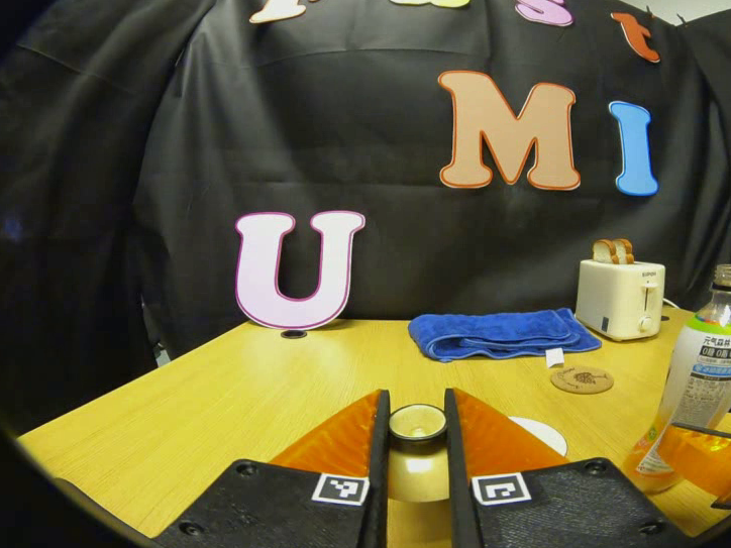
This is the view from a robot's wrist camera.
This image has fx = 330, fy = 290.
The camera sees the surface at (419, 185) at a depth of 661 millimetres.
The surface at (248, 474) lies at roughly 73 millimetres from the camera.
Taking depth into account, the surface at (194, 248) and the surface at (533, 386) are 730 millimetres apart.
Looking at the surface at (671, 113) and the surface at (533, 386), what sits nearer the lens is the surface at (533, 386).
